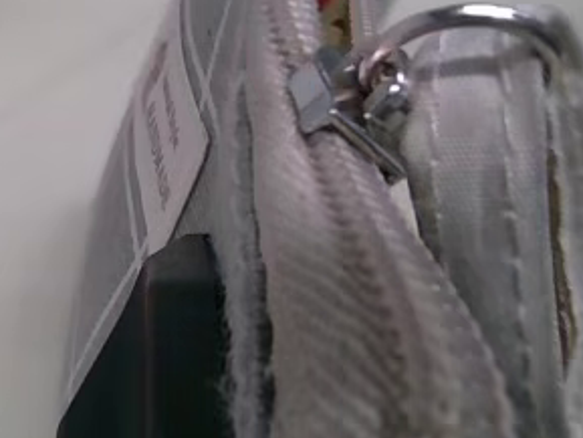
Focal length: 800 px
Query: What's the camera's distance to pixel (384, 194)? Tell me briefly.
Result: Somewhere near 6.7 cm.
Query: Can you measure pixel (386, 160) to pixel (154, 285)? Tell me briefly.
Result: About 2.3 cm, straight-line.
Query: Which of pixel (517, 291) and pixel (11, 122) is the camera farther from? Tell me briefly.
Result: pixel (11, 122)
Query: In this picture, how far from the camera is pixel (422, 156)? Tell me briefly.
Result: 7.0 cm.
Query: Tell me how far it is between pixel (384, 194) and pixel (11, 122). Answer in a sentence.
Result: They're about 27.4 cm apart.
